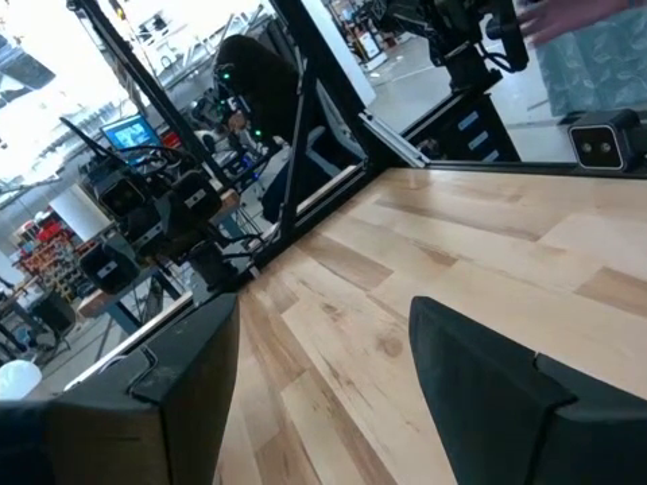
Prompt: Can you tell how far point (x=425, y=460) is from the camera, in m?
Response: approx. 0.281 m

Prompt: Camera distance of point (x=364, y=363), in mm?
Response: approx. 395 mm

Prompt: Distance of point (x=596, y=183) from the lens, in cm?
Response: approx. 41.5 cm

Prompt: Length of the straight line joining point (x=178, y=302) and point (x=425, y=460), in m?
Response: approx. 0.635 m

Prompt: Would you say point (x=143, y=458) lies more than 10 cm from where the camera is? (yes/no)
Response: no

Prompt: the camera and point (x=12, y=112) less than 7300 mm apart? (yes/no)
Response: yes

